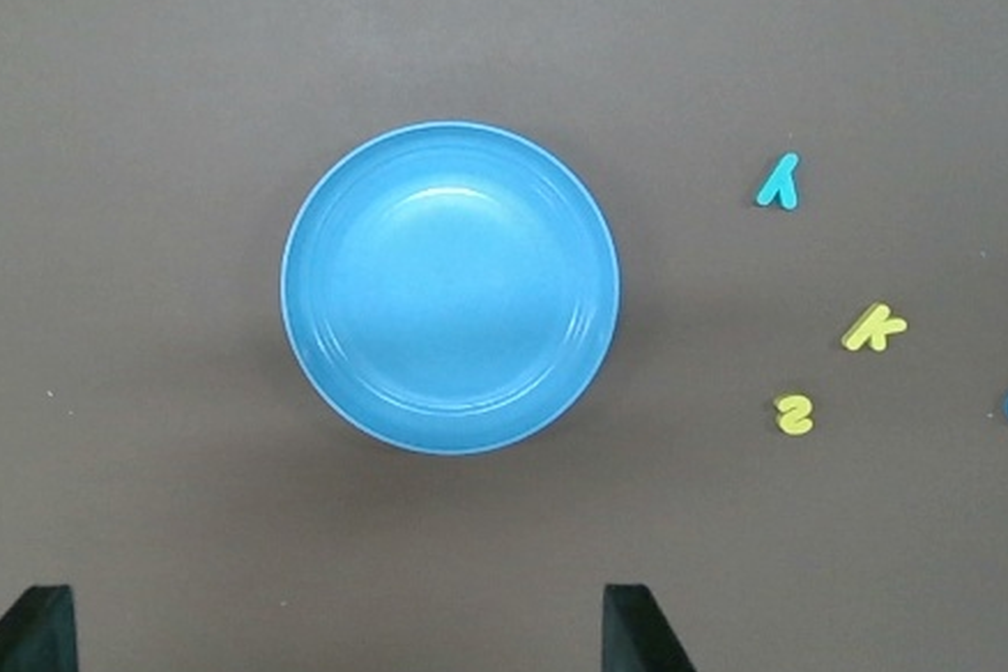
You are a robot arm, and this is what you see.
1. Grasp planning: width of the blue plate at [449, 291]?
19.7 cm.
